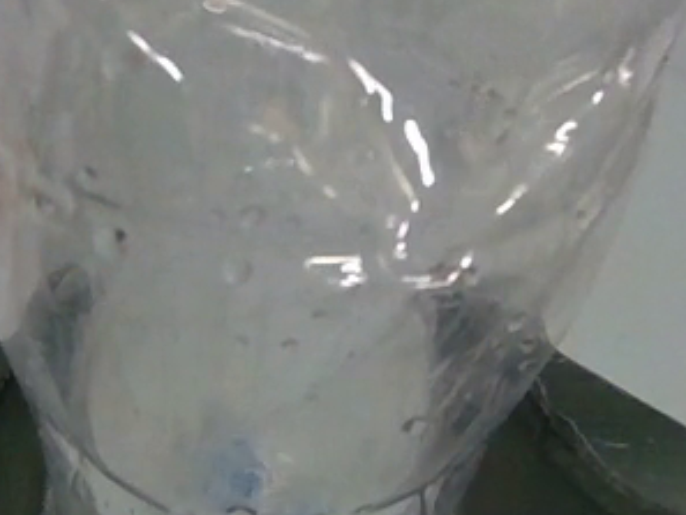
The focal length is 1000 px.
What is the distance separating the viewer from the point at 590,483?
0.078 m

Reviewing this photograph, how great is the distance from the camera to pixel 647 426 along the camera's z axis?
93mm

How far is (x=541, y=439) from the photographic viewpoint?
9.2 centimetres

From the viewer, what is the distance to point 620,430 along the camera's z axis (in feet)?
0.296

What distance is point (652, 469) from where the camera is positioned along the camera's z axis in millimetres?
80
